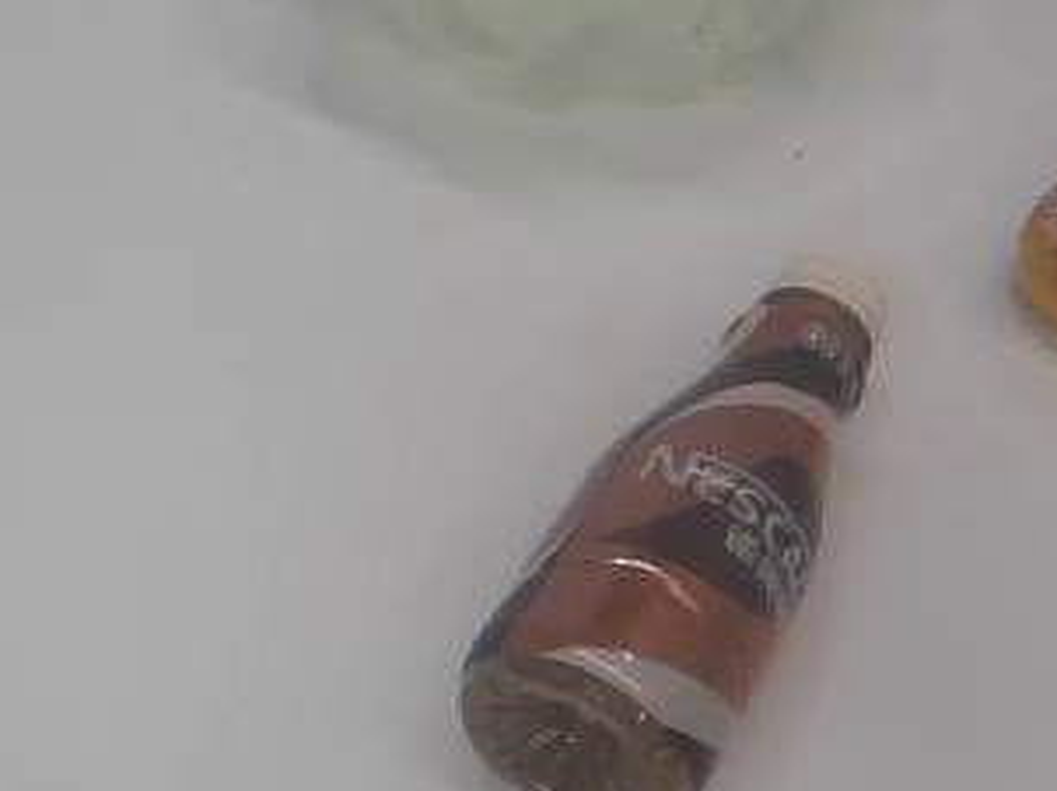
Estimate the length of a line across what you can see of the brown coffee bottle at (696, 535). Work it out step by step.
Real size ≈ 5.4 cm
Opposite edges: (596, 469), (797, 603)
Size in pixels = √((797 − 596)² + (603 − 469)²) = 242 px
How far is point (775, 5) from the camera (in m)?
0.568
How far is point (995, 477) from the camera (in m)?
0.452
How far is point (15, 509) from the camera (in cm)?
45.4
